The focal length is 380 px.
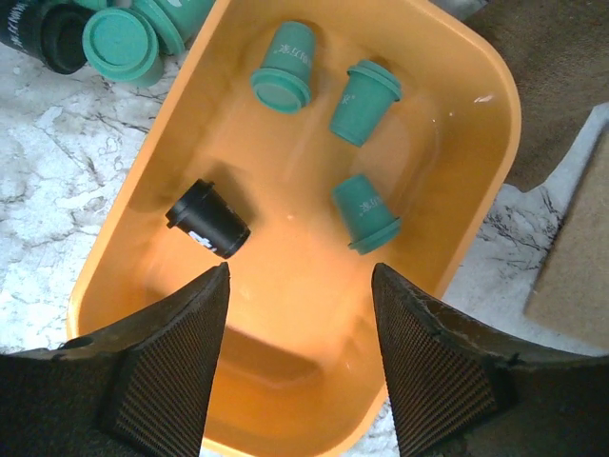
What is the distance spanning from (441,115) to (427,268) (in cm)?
10.0

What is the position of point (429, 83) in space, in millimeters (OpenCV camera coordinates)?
(74, -89, 224)

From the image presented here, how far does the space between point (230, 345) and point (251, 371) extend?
0.023 meters

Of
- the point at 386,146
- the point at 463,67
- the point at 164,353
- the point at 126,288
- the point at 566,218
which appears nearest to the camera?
the point at 164,353

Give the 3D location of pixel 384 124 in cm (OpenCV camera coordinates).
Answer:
(5.1, -6.9, 24.2)

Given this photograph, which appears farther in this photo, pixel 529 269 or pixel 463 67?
pixel 529 269

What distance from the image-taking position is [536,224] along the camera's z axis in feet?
0.877

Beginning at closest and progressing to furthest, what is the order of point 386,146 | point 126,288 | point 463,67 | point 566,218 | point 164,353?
point 164,353 < point 463,67 < point 126,288 < point 386,146 < point 566,218

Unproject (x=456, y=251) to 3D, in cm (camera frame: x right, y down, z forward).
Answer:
(7.7, 1.1, 19.1)

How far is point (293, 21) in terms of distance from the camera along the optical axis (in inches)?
8.51

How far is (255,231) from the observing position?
0.791 ft

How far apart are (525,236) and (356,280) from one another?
0.129 m

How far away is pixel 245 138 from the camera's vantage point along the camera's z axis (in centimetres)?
23.4

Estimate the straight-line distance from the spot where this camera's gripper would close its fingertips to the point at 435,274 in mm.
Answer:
89

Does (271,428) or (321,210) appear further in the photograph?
(321,210)

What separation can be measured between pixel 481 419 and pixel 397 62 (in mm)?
211

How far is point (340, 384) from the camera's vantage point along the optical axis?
0.233 m

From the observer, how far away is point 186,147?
207 mm

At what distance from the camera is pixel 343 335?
25.2cm

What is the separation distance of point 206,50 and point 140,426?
0.514ft

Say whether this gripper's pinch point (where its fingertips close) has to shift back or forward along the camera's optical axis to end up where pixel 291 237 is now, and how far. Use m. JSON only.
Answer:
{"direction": "forward", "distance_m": 0.095}

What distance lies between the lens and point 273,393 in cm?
24.1

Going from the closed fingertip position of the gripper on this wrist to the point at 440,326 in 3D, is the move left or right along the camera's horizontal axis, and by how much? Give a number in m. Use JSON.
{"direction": "right", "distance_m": 0.036}

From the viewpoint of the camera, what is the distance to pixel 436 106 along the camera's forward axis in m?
0.236

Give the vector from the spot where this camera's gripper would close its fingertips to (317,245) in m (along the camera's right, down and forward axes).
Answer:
(0.013, -0.008, 0.098)

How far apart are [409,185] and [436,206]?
2.7 cm

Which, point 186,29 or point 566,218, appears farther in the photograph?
point 566,218
